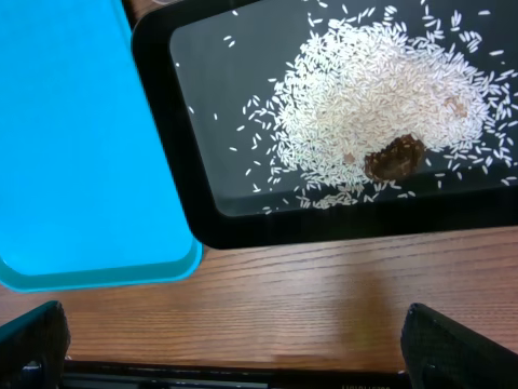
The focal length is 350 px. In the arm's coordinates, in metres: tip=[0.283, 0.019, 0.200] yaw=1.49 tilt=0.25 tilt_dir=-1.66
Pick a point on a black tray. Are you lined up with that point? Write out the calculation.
Black tray: at (472, 205)
Where the gripper would land: (298, 133)
Error right in the image ≈ 0.131 m
Error up in the image ≈ -0.043 m
Image right, in the arm's axes = (cos(yaw), sin(yaw)) = (cos(1.49), sin(1.49)) = (0.081, 0.997)
Image up, in the arm's axes = (-sin(yaw), cos(yaw)) = (-0.997, 0.081)
Move = error right · image right + error up · image up = 0.131 · (0.081, 0.997) + (-0.043) · (-0.997, 0.081) = (0.053, 0.127) m
Target = tip + move = (0.283, 0.019) + (0.053, 0.127) = (0.336, 0.146) m
Length of the move = √(0.053² + 0.127²) = 0.138 m
Lined up (within 0.02 m)? 0.138 ≥ 0.02, so no
